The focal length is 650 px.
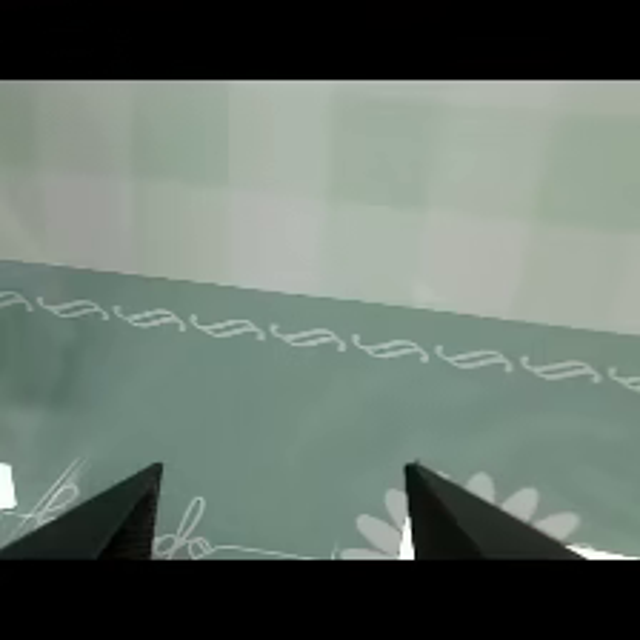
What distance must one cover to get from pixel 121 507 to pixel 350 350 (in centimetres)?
15.7

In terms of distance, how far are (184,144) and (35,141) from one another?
6.3cm

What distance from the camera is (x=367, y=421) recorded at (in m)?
0.306

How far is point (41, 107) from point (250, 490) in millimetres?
197

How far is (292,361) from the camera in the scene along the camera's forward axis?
0.986ft

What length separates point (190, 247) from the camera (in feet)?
0.935

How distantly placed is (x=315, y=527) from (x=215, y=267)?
0.458 feet

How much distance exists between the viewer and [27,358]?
12.38 inches

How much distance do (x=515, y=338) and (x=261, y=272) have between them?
0.373ft

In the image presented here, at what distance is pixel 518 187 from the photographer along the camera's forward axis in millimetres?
260

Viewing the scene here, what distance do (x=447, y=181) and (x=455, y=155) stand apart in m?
0.010

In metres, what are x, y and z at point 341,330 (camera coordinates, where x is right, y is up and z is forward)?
(0.028, 0.012, 0.291)

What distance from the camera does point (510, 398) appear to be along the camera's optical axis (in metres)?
0.293

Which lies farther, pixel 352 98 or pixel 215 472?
pixel 215 472

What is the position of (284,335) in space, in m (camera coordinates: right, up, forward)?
(0.003, 0.009, 0.296)

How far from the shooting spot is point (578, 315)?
10.86 inches

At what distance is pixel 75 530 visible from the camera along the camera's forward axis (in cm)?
14.4

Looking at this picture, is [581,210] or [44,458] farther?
[44,458]

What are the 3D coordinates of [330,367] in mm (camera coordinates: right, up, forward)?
(24, -5, 299)

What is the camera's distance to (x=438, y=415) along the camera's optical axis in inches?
11.83
